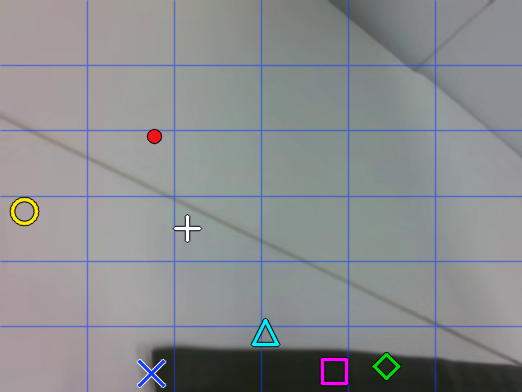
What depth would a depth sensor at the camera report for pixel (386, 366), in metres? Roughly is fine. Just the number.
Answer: 0.36
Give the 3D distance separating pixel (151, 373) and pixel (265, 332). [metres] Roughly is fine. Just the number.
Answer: 0.08
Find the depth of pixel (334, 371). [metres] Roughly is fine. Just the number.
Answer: 0.32
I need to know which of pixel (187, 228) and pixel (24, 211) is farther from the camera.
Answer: pixel (187, 228)
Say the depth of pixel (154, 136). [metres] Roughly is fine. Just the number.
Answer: 0.34
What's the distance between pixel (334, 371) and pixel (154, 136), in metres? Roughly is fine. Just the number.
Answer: 0.20
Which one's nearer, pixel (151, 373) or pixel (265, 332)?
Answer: pixel (151, 373)
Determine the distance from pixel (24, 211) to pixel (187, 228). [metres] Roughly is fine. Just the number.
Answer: 0.10
